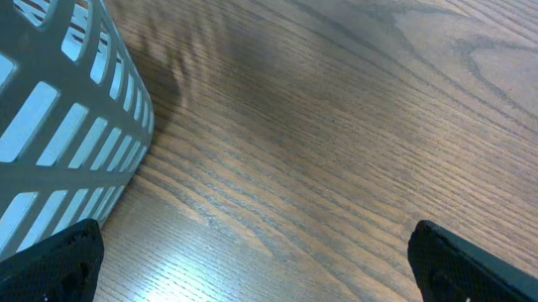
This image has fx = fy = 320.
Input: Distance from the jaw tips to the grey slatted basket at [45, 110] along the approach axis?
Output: About 1.9 centimetres, forward only.
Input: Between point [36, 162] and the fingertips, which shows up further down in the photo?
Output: The fingertips are further down in the photo.
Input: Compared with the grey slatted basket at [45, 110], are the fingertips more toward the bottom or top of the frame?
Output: The fingertips are nearer the bottom of the frame than the grey slatted basket at [45, 110].
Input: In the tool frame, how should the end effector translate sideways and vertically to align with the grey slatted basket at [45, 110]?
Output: The gripper should go 6.4 centimetres to the left and 3.3 centimetres up.
